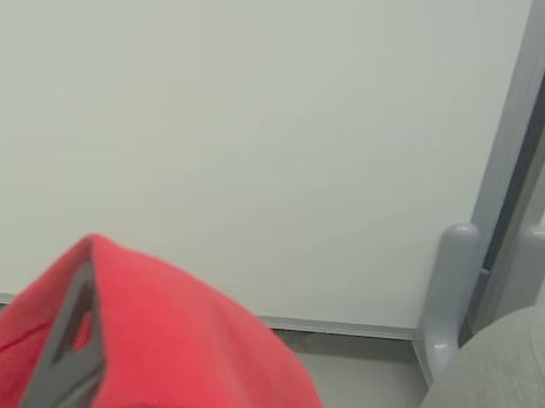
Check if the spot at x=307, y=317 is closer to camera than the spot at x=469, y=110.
no
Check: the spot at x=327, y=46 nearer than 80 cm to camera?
yes
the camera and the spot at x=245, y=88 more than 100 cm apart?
no
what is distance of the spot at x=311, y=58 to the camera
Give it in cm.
63.8
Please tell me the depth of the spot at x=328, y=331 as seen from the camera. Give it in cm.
82.0
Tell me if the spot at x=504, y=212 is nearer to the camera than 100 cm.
yes
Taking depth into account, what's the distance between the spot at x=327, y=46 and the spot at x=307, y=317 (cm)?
36.3
